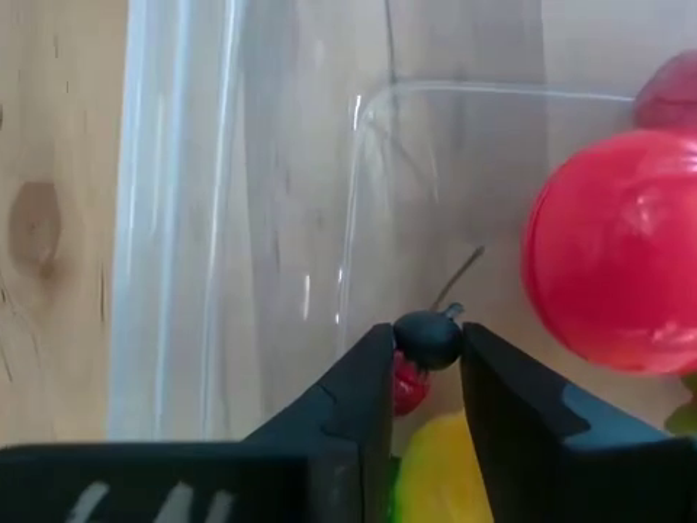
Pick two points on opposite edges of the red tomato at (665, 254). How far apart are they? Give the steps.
Physical size: about 4.8 cm
Endpoints: (665, 132), (665, 372)
Size in pixels = 372 - 132 = 240 px
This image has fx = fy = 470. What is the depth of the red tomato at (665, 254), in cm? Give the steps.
Depth = focal length * physical size / size in pixels = 470 * 4.8 / 240 = 9.4 cm
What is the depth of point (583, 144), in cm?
13.1
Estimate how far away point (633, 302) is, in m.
0.090
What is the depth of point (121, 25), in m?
0.138
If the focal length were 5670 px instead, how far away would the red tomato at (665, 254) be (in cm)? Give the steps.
Depth = focal length * physical size / size in pixels = 5670 * 4.8 / 240 = 113.4 cm
